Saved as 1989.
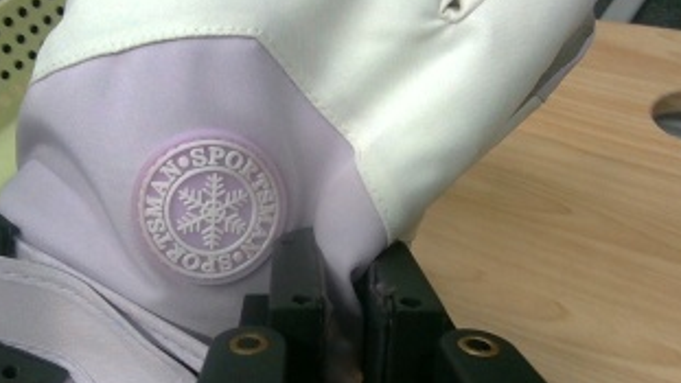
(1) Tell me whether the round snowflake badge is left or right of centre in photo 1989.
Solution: left
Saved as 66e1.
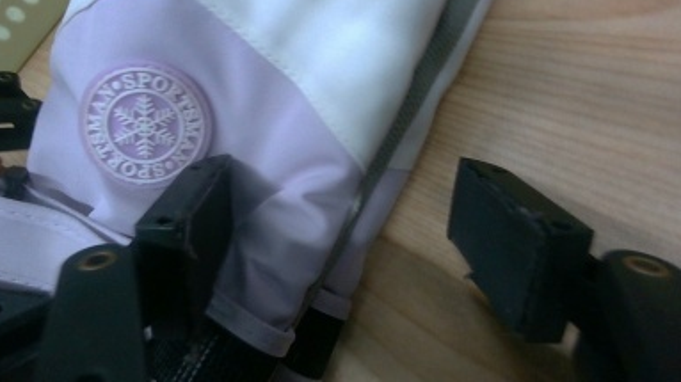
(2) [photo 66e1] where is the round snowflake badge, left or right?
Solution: left
